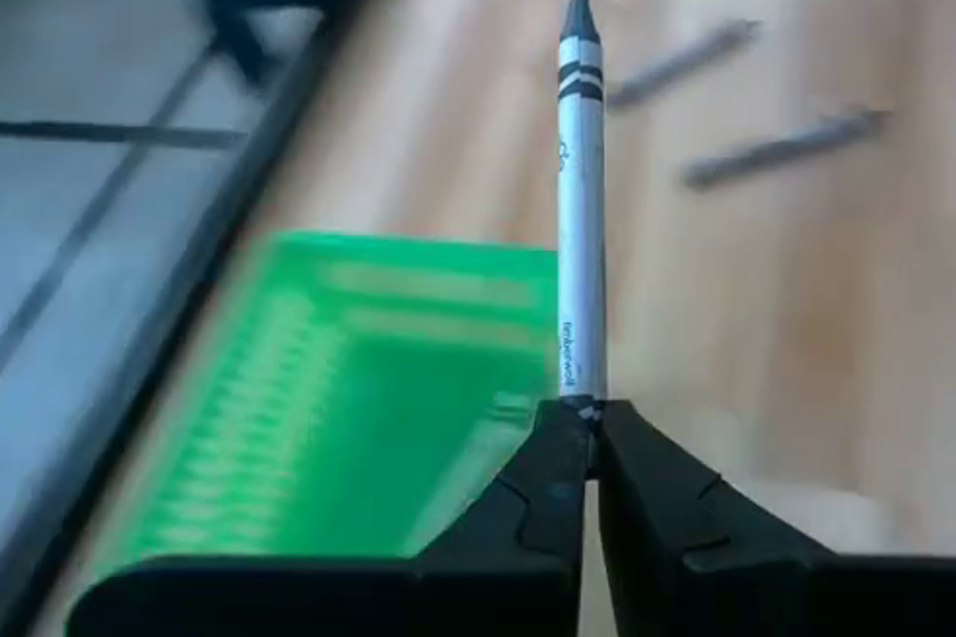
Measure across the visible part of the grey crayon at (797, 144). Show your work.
Physical span: about 9.3 cm
Opposite edges: (684, 180), (887, 116)
Apparent span = sqrt((887 - 684)^2 + (180 - 116)^2) = 213 px
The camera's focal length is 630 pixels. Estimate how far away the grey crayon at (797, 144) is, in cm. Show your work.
Distance from the camera = focal length * physical span / apparent span = 630 * 9.3 / 213 = 27.5 cm
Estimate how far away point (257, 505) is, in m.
0.21
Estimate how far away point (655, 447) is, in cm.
8.5
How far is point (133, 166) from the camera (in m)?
1.70
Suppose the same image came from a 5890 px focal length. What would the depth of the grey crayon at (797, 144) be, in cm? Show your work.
Distance from the camera = focal length * physical span / apparent span = 5890 * 9.3 / 213 = 257.2 cm
